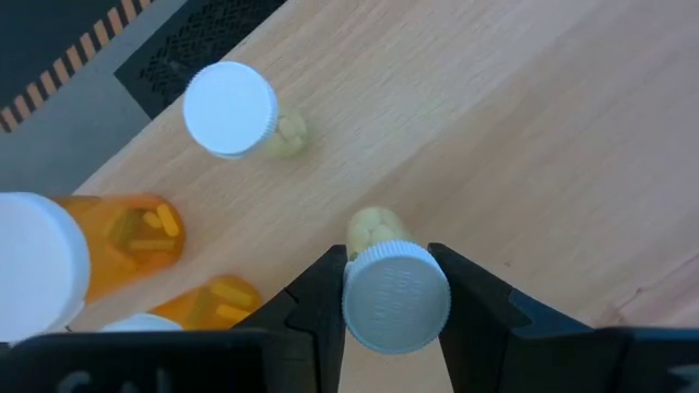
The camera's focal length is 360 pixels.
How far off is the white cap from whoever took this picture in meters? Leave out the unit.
0.081
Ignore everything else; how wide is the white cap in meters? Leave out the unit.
0.025
